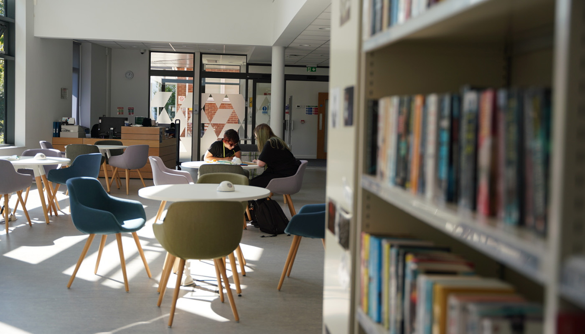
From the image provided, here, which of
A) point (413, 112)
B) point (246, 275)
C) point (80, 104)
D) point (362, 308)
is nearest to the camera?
point (413, 112)

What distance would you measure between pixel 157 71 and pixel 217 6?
4.10 m

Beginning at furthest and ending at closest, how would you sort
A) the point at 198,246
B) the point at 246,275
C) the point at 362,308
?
the point at 246,275, the point at 198,246, the point at 362,308

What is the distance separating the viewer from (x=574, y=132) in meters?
0.69

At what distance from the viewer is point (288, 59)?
44.5 ft

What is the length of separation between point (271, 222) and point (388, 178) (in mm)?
4600

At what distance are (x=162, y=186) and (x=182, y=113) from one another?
985 centimetres

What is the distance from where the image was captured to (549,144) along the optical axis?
0.79 meters

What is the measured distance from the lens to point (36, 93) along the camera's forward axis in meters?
9.91

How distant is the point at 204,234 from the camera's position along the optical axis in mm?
3168

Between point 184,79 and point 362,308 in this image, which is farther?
point 184,79

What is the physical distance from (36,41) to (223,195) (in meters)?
8.12

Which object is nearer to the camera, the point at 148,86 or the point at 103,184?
the point at 103,184

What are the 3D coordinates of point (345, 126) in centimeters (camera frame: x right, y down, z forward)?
(19, -15, 183)

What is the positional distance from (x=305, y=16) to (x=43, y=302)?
5398mm

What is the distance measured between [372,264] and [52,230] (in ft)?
17.4

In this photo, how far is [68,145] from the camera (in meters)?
7.87

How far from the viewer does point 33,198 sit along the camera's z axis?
26.0 ft

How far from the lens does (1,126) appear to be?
30.7 ft

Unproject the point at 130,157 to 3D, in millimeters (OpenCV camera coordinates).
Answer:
(-2904, -177, 8914)

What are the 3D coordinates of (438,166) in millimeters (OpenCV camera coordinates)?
(328, -1, 1116)

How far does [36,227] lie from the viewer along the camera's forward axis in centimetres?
597
